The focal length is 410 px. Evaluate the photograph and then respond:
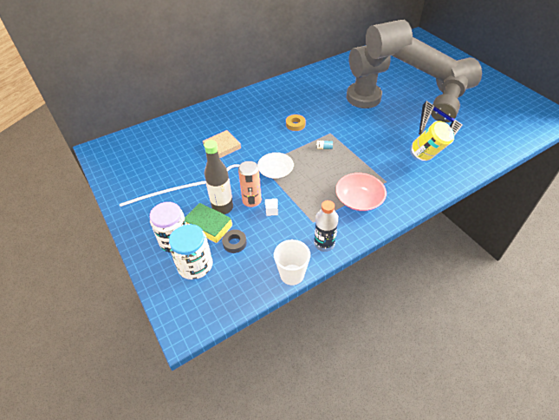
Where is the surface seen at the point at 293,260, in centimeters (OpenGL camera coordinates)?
(3.5, -12.5, -102.9)

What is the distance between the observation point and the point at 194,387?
67.40 inches

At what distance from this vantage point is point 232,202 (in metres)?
1.161

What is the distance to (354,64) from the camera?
4.497 ft

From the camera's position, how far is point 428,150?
1156 millimetres

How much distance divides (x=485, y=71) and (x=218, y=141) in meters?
1.103

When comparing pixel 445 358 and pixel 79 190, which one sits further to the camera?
pixel 79 190

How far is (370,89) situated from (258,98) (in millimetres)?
404

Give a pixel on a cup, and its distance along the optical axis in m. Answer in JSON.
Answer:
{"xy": [292, 259], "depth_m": 1.027}

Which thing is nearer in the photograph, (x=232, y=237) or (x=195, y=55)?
(x=232, y=237)

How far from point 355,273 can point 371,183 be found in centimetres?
92.9

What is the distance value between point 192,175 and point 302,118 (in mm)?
422

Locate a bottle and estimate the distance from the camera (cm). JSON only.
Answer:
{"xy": [326, 227], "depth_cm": 99.0}

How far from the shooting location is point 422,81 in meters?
1.560

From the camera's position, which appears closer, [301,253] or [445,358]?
[301,253]

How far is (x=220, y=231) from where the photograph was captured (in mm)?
1082

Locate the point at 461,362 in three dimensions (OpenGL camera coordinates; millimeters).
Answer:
(769, -642, -1737)

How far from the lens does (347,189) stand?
1192 millimetres

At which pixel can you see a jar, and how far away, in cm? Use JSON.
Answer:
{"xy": [190, 252], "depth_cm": 94.1}

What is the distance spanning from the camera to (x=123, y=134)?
4.559 ft
